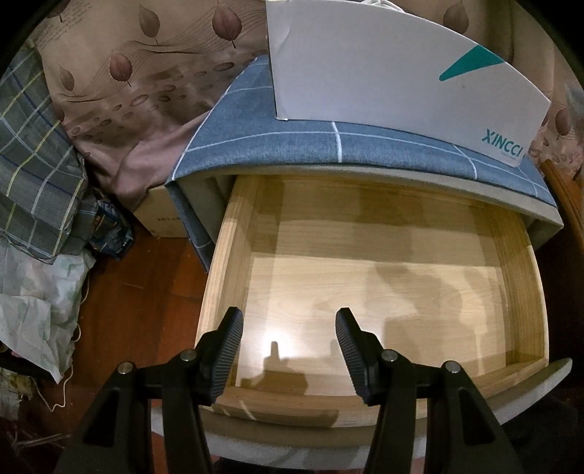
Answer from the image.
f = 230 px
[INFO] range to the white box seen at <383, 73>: 4.8 in
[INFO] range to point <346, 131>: 6.2 in
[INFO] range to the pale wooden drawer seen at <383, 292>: 9.5 in
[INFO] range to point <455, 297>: 9.0 in
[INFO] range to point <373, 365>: 2.8 in
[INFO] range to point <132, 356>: 19.5 in
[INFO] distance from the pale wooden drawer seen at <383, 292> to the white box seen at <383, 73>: 8.9 in
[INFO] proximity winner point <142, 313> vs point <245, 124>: Point <245, 124>
